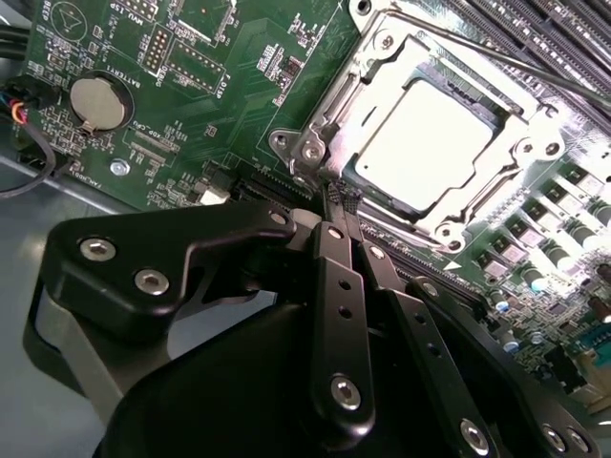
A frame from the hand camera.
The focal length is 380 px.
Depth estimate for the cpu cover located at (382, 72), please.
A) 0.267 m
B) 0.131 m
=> B) 0.131 m
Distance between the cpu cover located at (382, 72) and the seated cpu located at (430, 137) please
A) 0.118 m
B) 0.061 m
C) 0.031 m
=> C) 0.031 m
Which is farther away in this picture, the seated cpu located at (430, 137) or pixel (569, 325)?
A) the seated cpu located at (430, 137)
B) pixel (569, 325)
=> B) pixel (569, 325)
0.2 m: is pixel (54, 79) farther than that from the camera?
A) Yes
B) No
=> B) No
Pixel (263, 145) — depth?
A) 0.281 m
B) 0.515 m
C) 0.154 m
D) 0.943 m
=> C) 0.154 m
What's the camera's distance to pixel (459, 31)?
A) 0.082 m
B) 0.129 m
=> B) 0.129 m
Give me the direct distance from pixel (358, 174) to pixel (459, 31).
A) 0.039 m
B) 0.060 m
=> B) 0.060 m
